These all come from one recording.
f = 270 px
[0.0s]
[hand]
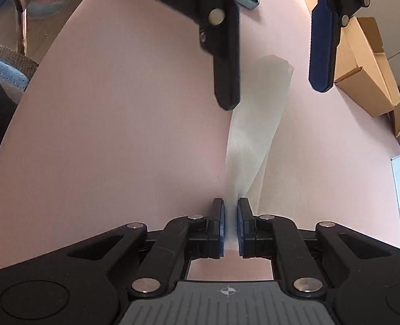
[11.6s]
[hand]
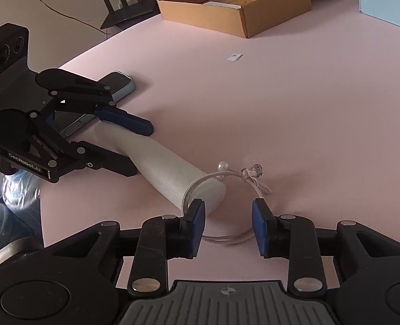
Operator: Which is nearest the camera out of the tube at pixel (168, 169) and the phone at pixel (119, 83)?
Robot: the tube
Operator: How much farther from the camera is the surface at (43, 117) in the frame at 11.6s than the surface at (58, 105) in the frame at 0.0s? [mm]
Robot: 103 millimeters
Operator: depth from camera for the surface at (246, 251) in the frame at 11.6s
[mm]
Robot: 163 millimeters
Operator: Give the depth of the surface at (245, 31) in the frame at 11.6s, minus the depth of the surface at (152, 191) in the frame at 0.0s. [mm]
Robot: 217 millimeters
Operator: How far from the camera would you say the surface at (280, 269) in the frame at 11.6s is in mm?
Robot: 149 millimeters
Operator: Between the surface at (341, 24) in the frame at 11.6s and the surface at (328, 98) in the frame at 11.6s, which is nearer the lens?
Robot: the surface at (328, 98) in the frame at 11.6s
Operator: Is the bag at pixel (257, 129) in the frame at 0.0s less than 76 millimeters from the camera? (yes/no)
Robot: no
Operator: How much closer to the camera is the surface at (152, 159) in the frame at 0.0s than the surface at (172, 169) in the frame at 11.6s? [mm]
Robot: 46 millimeters
